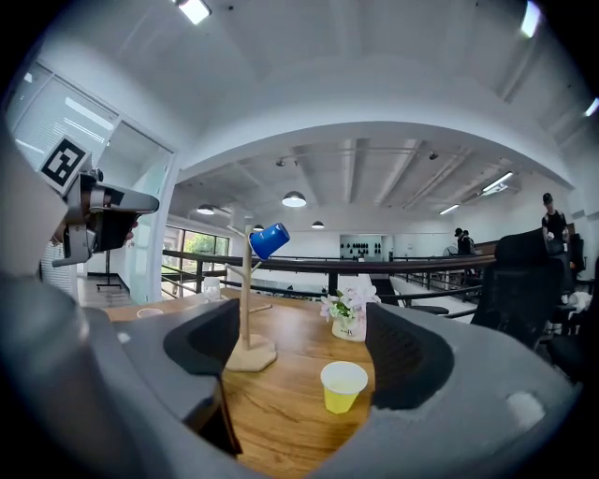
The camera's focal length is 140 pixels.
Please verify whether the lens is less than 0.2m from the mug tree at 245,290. nope
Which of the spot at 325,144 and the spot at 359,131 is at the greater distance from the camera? the spot at 325,144
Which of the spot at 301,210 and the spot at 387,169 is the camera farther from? the spot at 301,210
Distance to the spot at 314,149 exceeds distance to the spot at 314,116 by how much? 2.05m
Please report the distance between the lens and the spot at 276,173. 4.13m
